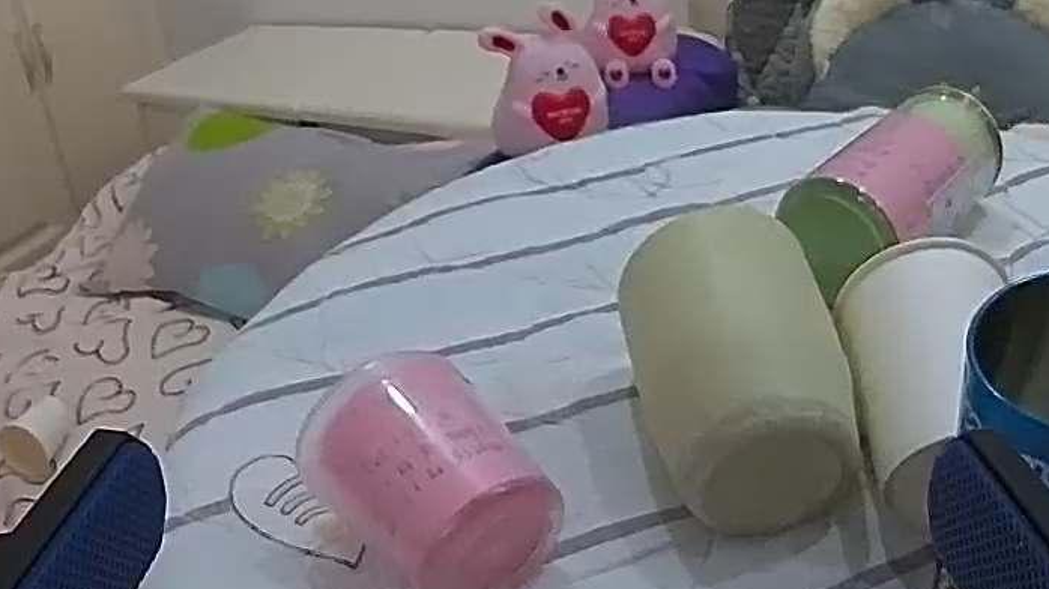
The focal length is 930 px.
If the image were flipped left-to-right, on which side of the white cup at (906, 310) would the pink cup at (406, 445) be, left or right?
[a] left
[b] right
b
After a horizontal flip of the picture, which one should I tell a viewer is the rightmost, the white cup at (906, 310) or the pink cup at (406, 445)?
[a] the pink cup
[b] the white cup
a
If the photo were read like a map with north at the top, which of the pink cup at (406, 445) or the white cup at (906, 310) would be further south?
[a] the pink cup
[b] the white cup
a
